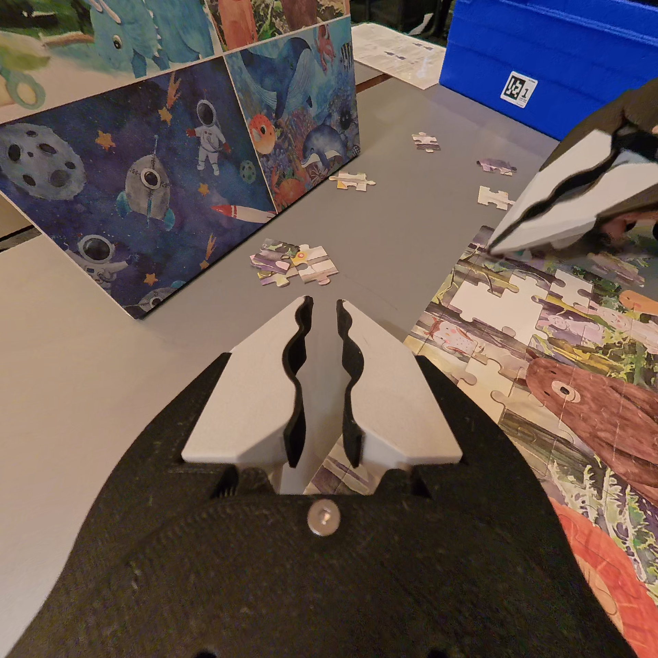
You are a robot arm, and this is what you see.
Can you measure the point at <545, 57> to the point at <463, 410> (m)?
Approximately 0.513 m.
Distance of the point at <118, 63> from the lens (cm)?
Close to 14.4 cm.
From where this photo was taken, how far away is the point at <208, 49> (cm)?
17.4 cm from the camera.
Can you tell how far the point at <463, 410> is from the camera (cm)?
The point at <463, 410> sits about 7.6 cm away.
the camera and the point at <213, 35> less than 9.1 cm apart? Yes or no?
no
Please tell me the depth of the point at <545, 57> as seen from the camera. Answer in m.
About 0.349 m from the camera.
